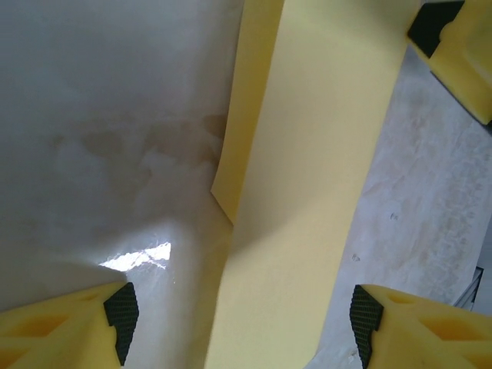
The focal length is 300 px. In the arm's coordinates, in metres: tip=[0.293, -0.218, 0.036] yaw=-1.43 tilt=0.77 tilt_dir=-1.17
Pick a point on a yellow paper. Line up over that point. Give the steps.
Yellow paper: pixel (339, 53)
Going straight down, the gripper lands at: (199, 268)
Error right in the picture ~ 0.069 m
Error up in the picture ~ 0.079 m
Picture right, in the arm's axes = (cos(yaw), sin(yaw)) = (cos(-1.43), sin(-1.43)) = (0.140, -0.990)
Picture up, in the arm's axes = (-sin(yaw), cos(yaw)) = (0.990, 0.140)
Move = error right * picture right + error up * picture up = 0.069 * (0.140, -0.990) + 0.079 * (0.990, 0.140) = (0.088, -0.057) m
New position = tip + move = (0.293, -0.218) + (0.088, -0.057) = (0.381, -0.275) m
Distance to move = sqrt(0.088**2 + (-0.057)**2) = 0.105 m
Lined up before moving (within 0.02 m)? 0.105 >= 0.02, so no
